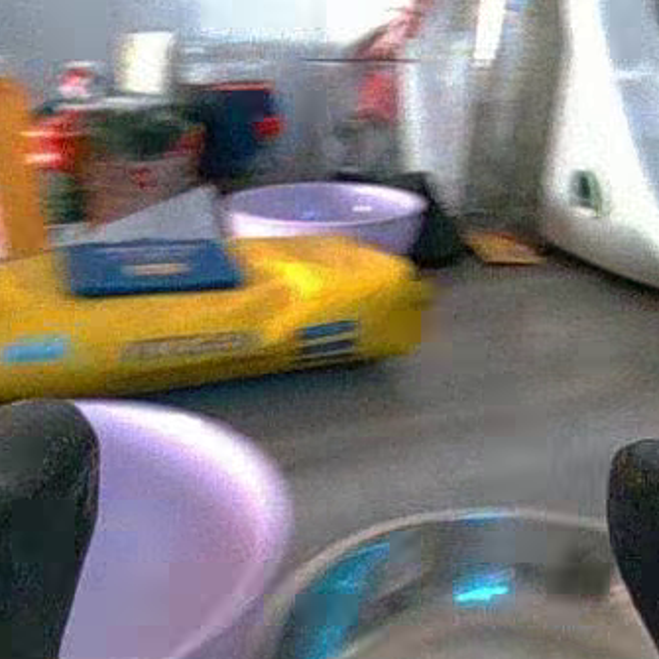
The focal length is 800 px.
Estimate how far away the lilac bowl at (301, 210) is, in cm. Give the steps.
Physical size ≈ 14.3 cm
Edges: (225, 202), (420, 223)
Apparent size = √((420 - 225)² + (223 - 202)²) = 196 px
Depth = focal length · physical size / apparent size = 800 · 14.3 / 196 = 58.4 cm
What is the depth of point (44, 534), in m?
0.081
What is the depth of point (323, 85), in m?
0.653
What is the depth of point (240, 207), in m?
0.581
